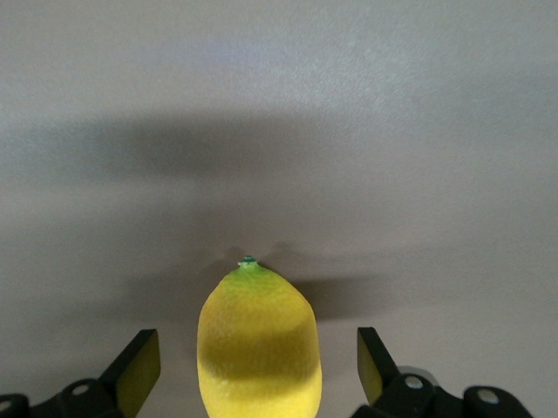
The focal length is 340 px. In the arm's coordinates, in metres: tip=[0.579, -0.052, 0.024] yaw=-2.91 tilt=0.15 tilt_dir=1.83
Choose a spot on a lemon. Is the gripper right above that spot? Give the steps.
Lemon: pixel (260, 342)
Where the gripper would land: (258, 333)
Offset right in the image ≈ 0.002 m
Offset up in the image ≈ 0.010 m (measured parallel to the ground, though from here the point appears below the landing spot)
Image right, in the arm's axes = (cos(yaw), sin(yaw)) = (cos(-2.91), sin(-2.91)) = (-0.973, -0.230)
Image up, in the arm's axes = (-sin(yaw), cos(yaw)) = (0.230, -0.973)
Move = offset right × image right + offset up × image up = 0.002 × (-0.973, -0.230) + 0.010 × (0.230, -0.973) = (0.000, -0.010) m
Target = tip + move = (0.579, -0.052) + (0.000, -0.010) = (0.579, -0.062) m
Length of the move = √(0.000² + (-0.010)²) = 0.010 m
Lined up (within 0.02 m)? 0.010 < 0.02, so yes
